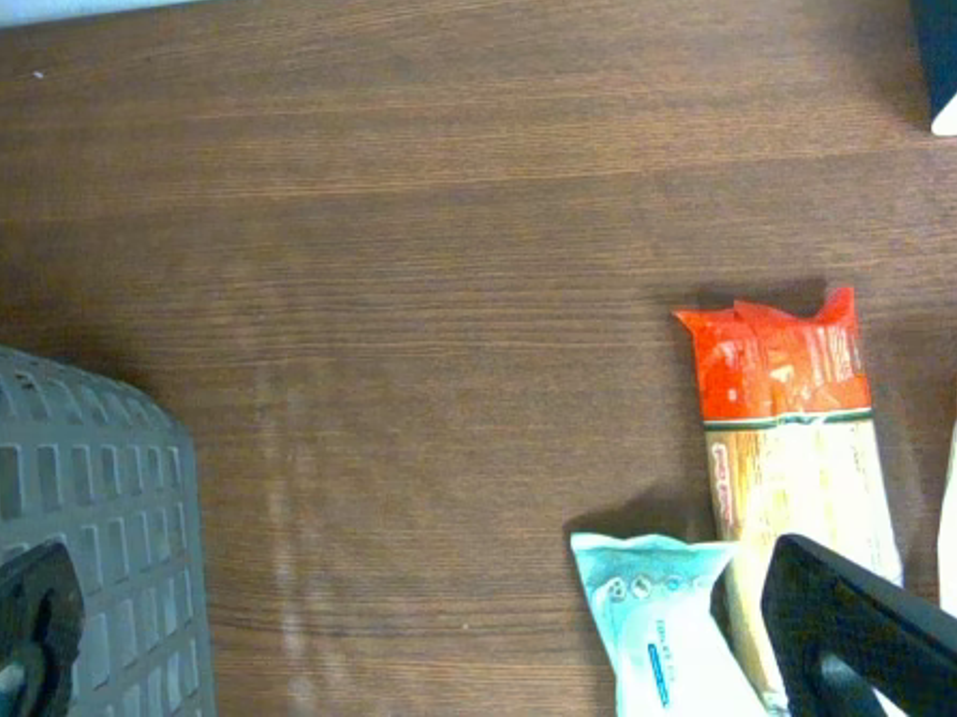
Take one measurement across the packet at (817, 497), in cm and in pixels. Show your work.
True size ≈ 8.0 cm
Edge pixels: (718, 515), (882, 486)
Apparent size = √((882 - 718)² + (515 - 486)²) = 167 px
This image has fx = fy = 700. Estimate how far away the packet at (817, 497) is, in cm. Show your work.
Distance from the camera = focal length × true size / apparent size = 700 × 8.0 / 167 = 33.5 cm
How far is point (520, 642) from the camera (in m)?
0.393
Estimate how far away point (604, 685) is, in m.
0.383
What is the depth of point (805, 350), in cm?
35.0
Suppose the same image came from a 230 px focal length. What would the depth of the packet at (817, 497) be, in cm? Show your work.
Distance from the camera = focal length × true size / apparent size = 230 × 8.0 / 167 = 11.0 cm
